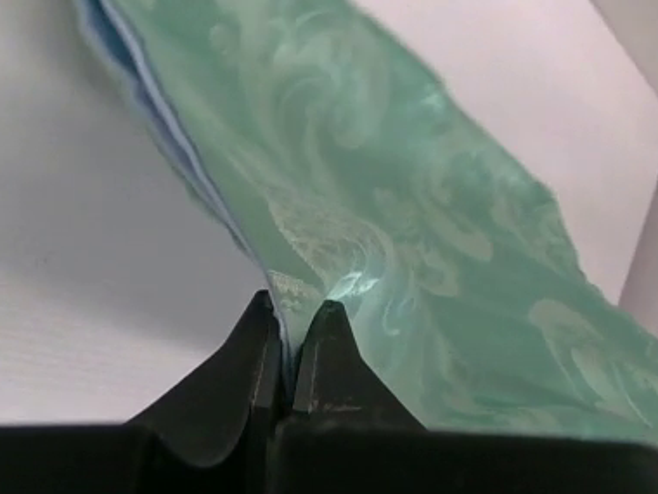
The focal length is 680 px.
3D dist the spot at (587,219) to the spot at (599,137): 10 centimeters
the spot at (224,13) distance to camera: 37 centimeters
the spot at (587,219) camera depth: 80 centimeters
the spot at (546,96) depth value: 67 centimeters
the spot at (137,125) observed depth: 37 centimeters
Euclidean the spot at (137,125)–the spot at (224,13): 8 centimeters
range to the spot at (191,300): 42 centimeters
